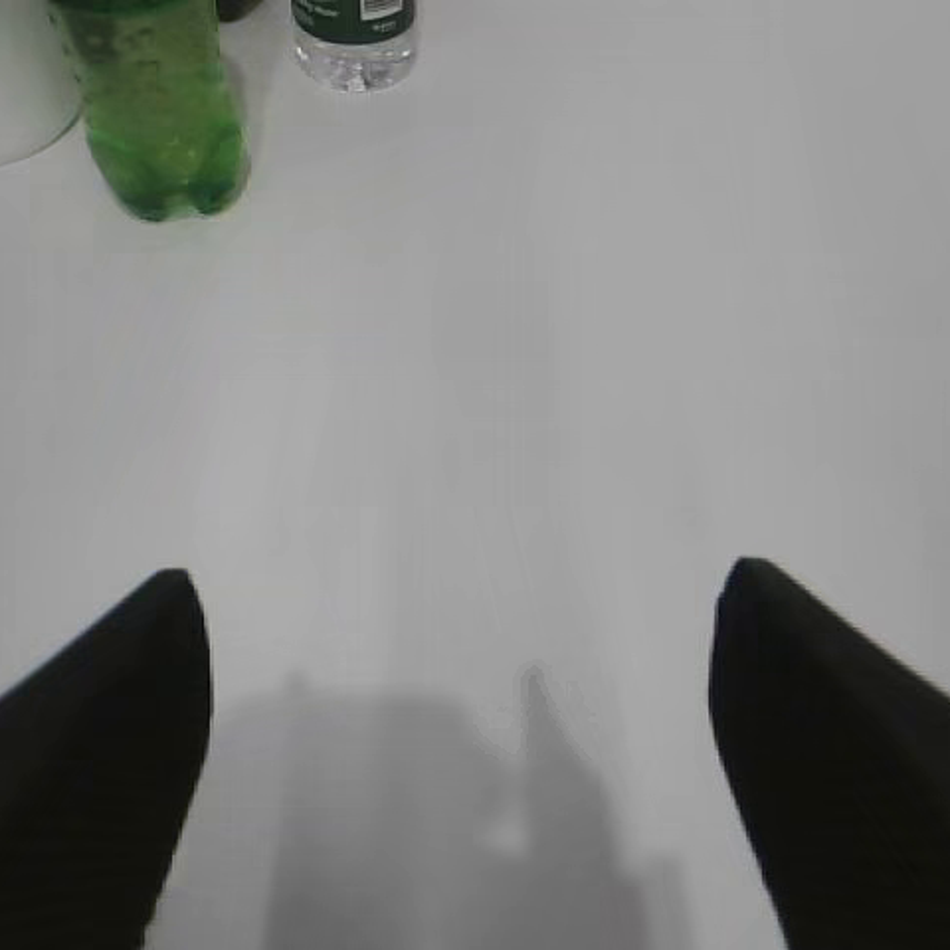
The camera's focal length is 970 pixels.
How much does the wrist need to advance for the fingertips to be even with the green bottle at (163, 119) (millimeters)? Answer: 273 mm
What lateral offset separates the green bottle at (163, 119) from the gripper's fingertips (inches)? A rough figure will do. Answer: Left 4 in
